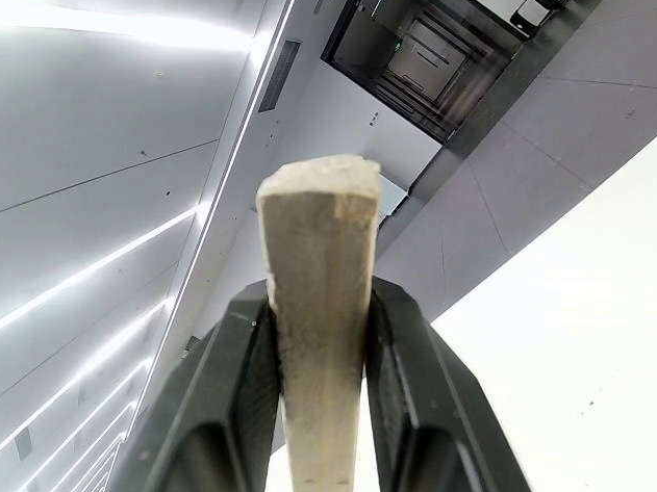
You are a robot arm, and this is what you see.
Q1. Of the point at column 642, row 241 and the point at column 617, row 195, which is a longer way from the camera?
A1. The point at column 617, row 195

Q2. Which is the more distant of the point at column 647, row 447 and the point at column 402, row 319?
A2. The point at column 647, row 447

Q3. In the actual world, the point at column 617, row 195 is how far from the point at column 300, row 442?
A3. Around 37.5 cm

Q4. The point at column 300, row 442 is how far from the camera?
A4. Around 9.1 cm

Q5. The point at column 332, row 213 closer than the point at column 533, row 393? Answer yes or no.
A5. Yes

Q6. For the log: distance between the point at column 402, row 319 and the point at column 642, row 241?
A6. Around 29.5 cm

